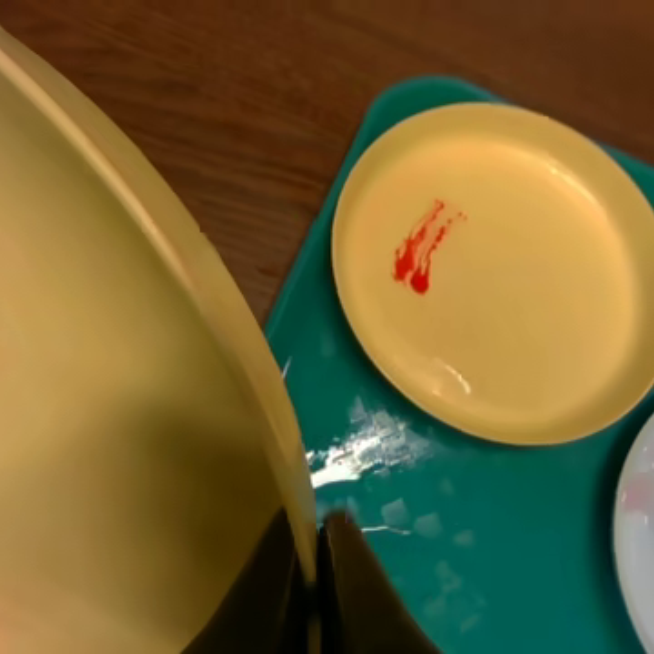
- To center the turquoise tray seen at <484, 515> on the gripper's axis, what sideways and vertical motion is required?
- 8.2 cm right, 12.9 cm down
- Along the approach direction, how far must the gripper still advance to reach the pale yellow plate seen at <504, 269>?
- Around 23.3 cm
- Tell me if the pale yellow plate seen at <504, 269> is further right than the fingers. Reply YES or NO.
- YES
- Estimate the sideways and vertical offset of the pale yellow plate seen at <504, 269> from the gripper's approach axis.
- 10.3 cm right, 3.5 cm down
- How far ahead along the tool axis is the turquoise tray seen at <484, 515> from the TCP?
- Around 14.8 cm
